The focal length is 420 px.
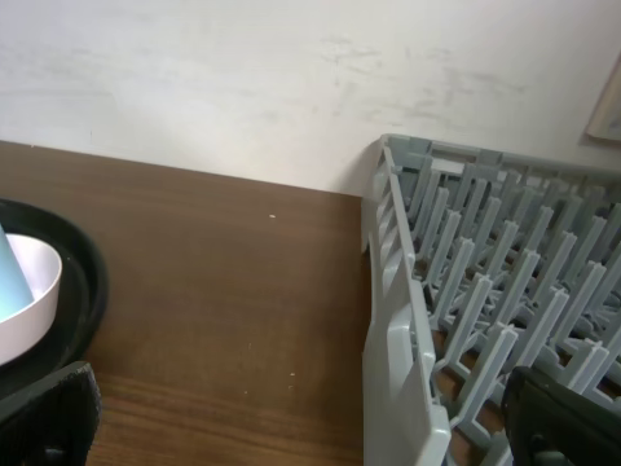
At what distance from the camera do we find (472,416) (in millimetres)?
285

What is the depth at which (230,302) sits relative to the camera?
0.378m

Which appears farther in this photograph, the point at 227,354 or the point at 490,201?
the point at 490,201

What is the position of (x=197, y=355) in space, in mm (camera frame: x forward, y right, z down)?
(319, -87, 94)

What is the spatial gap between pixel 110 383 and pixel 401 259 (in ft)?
0.719

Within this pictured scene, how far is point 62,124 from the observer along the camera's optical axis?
0.598m

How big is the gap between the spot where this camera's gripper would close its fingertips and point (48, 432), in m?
0.049

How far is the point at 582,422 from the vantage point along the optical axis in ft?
0.233

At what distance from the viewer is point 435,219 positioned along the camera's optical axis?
509 mm

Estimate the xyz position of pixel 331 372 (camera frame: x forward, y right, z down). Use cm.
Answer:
(32.6, 1.6, 10.8)

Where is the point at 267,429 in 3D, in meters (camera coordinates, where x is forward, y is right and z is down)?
(0.275, -0.029, 0.129)

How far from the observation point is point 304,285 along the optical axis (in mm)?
418

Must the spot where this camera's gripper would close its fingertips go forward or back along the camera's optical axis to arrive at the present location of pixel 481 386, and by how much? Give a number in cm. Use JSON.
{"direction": "forward", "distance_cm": 17.8}

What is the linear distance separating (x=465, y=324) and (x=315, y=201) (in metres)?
0.314

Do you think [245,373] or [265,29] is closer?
[245,373]

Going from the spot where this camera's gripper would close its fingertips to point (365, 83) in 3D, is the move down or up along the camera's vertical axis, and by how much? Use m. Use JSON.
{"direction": "up", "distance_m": 0.229}

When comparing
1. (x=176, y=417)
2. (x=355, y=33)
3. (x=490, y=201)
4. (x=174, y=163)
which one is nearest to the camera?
(x=176, y=417)

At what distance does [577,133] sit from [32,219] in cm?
65.9

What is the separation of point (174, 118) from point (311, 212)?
0.779 ft

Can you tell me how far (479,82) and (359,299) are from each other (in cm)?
33.3

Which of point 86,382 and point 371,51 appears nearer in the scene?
point 86,382

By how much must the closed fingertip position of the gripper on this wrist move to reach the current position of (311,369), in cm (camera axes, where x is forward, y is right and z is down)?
(23.1, 0.4, 7.1)

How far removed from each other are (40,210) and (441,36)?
49.5 centimetres

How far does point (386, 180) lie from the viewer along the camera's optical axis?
0.427m

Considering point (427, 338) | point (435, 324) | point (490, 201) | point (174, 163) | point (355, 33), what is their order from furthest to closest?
point (174, 163) → point (355, 33) → point (490, 201) → point (435, 324) → point (427, 338)

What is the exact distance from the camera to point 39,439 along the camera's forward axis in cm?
7.3

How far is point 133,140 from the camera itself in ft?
1.979
